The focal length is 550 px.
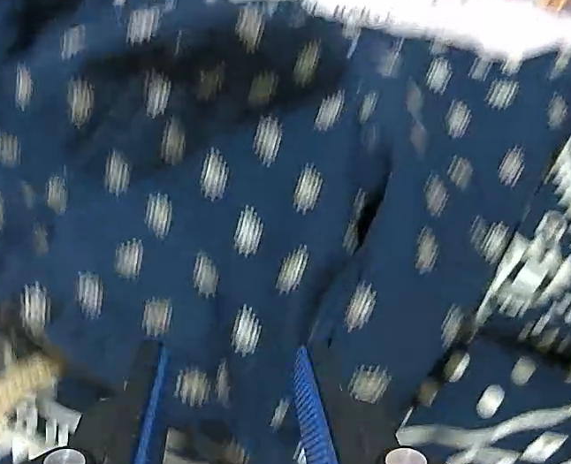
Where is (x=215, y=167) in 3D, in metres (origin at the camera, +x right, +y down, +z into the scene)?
(-0.025, -0.023, 0.194)

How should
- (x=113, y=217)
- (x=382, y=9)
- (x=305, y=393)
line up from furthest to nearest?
(x=382, y=9) > (x=113, y=217) > (x=305, y=393)

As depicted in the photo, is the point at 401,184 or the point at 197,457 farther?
the point at 401,184

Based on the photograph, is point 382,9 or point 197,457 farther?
point 382,9

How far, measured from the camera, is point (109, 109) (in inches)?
7.07

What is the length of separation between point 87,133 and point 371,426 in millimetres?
141

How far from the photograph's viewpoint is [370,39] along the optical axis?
26.0 cm

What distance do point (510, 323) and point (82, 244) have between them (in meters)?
0.157

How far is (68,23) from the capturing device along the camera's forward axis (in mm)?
317

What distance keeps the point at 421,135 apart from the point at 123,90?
0.118m

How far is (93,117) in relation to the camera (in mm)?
178

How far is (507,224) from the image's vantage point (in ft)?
0.700

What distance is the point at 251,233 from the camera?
18.8 centimetres

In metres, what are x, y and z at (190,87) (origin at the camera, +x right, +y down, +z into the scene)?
(-0.033, -0.052, 0.188)

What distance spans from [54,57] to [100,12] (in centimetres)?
16.2

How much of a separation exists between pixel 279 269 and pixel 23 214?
0.088 meters

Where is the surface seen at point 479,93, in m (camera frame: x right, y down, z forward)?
(0.091, -0.063, 0.236)

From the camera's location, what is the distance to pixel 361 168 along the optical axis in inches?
7.92

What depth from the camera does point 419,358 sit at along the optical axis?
18.8 cm

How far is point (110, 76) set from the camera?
17.5 centimetres

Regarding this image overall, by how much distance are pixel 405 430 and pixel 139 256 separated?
4.27 inches

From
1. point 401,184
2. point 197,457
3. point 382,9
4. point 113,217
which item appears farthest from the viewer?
point 382,9

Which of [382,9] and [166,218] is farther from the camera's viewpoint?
[382,9]
